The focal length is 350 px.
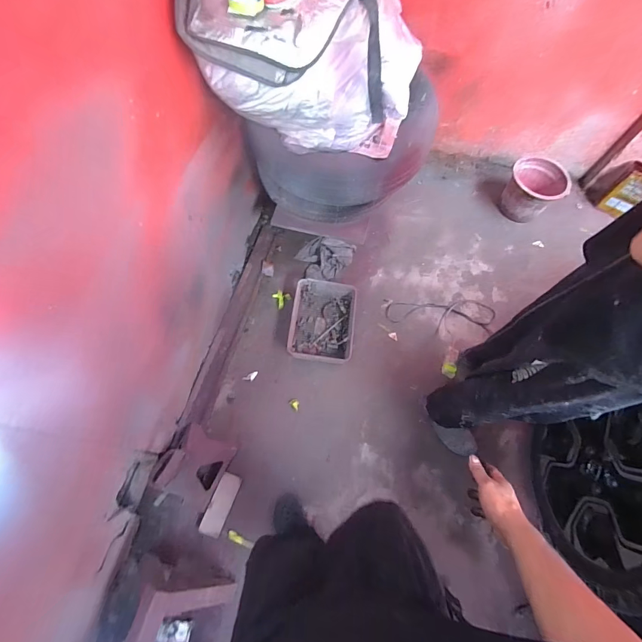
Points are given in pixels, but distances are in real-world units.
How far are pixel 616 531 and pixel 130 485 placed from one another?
4.751 ft

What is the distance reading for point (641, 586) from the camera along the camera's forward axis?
82.4 cm

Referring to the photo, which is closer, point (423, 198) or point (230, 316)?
point (230, 316)

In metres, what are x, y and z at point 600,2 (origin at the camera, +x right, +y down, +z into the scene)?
(1.018, -1.162, 1.276)

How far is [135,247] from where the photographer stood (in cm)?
85.6

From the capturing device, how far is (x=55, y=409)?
0.714 metres

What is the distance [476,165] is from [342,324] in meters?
1.227

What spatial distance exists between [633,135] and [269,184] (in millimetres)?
1647

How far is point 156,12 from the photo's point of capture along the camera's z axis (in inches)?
28.71

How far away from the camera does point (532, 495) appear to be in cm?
127.9

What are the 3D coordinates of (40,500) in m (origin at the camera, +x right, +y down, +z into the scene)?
(-0.580, 0.372, 0.725)

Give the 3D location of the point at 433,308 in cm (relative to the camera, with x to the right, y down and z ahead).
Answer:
(50.9, -5.5, 158.3)

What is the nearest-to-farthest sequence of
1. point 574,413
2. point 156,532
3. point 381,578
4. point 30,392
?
point 381,578 < point 30,392 < point 574,413 < point 156,532

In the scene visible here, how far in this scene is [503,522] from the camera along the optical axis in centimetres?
50.1

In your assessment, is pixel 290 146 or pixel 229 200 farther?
pixel 229 200

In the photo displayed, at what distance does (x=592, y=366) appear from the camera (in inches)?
23.68

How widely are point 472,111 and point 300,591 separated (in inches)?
79.36

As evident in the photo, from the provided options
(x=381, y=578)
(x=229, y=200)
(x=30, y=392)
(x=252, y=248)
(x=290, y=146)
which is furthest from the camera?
(x=252, y=248)

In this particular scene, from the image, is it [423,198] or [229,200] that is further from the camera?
[423,198]

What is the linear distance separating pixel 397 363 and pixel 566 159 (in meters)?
1.389

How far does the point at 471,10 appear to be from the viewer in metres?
1.397

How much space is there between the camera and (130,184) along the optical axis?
0.786 meters

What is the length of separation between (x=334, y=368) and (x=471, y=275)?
0.770 metres
